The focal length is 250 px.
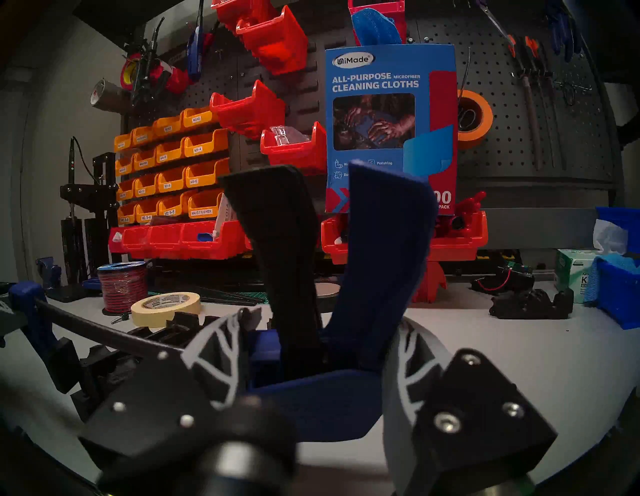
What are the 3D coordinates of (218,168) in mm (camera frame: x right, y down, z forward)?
(-234, -186, 568)

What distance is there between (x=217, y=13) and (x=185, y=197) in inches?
17.02

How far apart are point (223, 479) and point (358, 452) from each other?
148 mm

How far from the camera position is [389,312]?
0.088 meters

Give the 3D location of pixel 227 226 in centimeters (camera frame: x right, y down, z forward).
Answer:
(-16.9, -3.7, 45.9)

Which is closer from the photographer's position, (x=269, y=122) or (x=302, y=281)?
(x=302, y=281)

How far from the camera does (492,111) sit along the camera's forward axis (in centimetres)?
43.9

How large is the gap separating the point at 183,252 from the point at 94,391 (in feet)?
1.215

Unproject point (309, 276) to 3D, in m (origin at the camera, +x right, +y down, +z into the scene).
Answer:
(-0.002, 0.012, 0.091)

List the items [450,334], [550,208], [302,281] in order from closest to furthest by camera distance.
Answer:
[302,281] < [450,334] < [550,208]

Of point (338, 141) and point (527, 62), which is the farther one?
point (527, 62)

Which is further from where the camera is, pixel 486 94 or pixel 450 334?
pixel 486 94

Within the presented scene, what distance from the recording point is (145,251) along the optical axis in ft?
1.710

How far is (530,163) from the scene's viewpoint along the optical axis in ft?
1.407

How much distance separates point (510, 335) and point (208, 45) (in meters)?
0.835

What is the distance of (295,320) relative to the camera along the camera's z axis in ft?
0.317

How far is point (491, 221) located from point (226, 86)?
28.11 inches

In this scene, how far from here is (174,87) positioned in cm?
60.1

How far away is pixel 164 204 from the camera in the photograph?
0.624 meters

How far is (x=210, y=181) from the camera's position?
55.9cm

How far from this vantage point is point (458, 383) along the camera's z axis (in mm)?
64

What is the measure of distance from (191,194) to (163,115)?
32.8 centimetres

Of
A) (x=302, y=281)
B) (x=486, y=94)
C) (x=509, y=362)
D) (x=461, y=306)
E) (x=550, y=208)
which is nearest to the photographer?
(x=302, y=281)
